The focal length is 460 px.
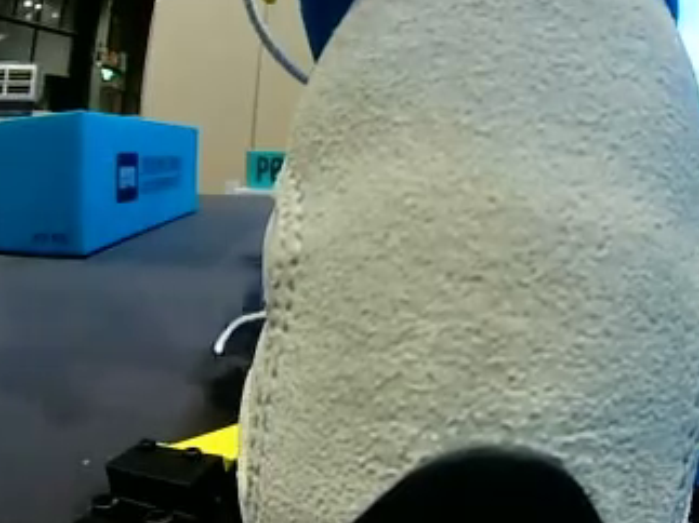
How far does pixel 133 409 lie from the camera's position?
0.554 ft

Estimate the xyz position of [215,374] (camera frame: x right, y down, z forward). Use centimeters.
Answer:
(-6.5, 5.3, 20.6)

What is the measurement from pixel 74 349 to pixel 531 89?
0.250m

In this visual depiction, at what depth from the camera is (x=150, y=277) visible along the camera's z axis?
357mm

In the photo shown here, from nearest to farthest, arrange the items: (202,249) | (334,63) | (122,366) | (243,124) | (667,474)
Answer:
(667,474), (334,63), (122,366), (202,249), (243,124)

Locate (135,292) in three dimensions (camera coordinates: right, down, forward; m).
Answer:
(-0.162, 0.024, 0.316)

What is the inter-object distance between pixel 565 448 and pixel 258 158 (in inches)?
72.90

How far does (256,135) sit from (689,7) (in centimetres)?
222.8

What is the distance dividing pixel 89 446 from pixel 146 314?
143 mm

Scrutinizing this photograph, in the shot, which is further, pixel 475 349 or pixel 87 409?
pixel 87 409

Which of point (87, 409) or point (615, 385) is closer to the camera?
point (615, 385)

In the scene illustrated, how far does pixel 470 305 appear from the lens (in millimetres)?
47

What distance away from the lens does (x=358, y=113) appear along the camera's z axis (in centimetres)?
5.8

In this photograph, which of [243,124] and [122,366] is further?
[243,124]

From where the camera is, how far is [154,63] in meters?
2.443

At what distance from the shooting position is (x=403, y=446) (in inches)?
1.82

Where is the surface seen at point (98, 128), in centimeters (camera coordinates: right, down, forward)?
(-26.4, -12.9, 40.6)

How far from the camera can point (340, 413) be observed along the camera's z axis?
1.98 inches

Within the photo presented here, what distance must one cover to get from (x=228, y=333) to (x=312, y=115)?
0.670 feet

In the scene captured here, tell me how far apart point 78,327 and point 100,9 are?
6518 millimetres

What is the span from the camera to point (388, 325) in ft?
0.163

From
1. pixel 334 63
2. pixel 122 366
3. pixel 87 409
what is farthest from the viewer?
pixel 122 366

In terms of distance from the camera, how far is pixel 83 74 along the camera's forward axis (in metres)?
4.934
